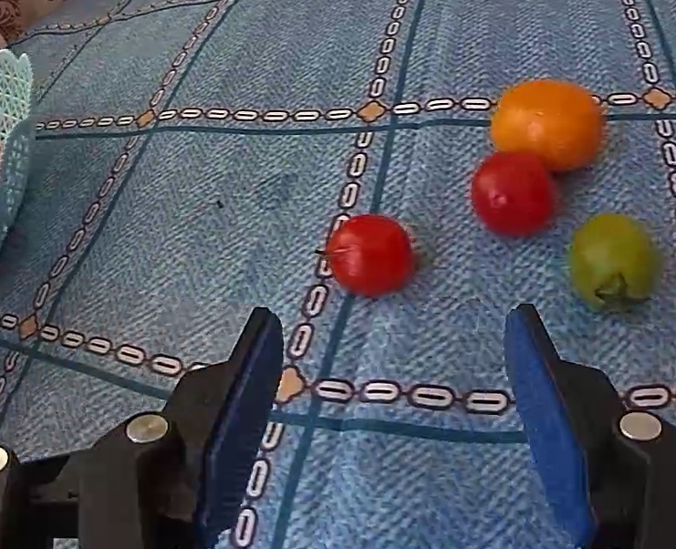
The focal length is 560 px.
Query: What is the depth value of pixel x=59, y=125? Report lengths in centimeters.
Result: 30.9 cm
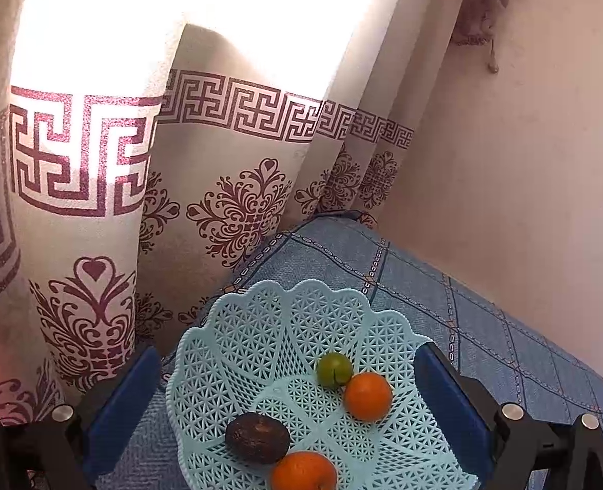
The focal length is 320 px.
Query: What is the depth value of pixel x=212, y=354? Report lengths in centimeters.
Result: 19.1 cm
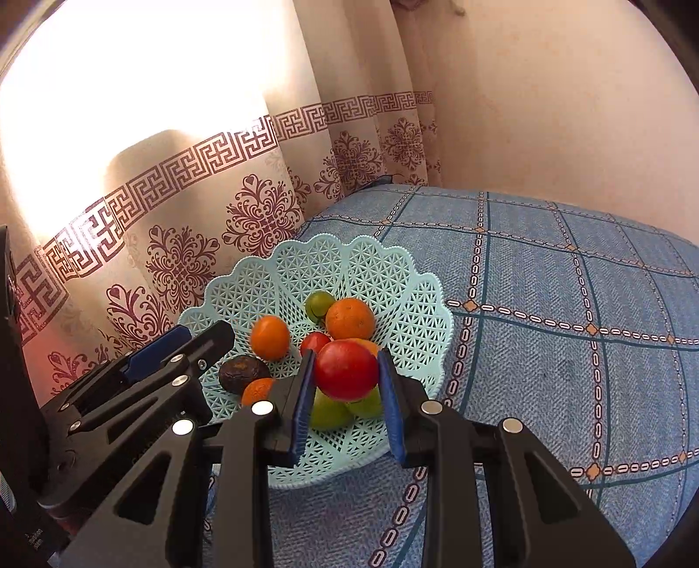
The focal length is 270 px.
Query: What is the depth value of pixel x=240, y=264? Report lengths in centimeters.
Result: 24.8 cm
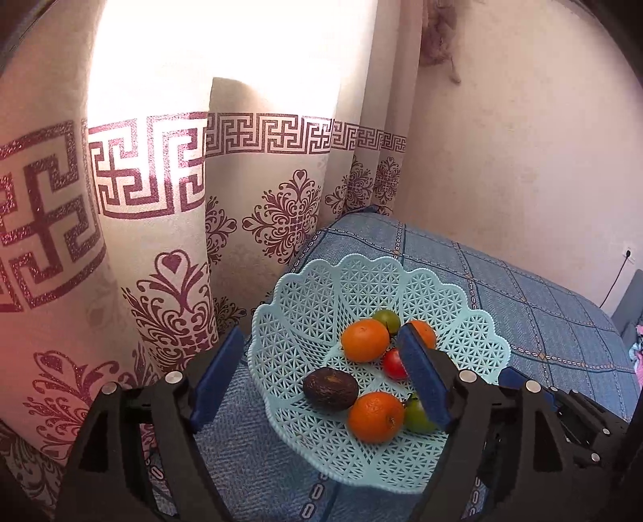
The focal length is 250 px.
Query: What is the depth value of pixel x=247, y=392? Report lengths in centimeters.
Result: 15.9 cm
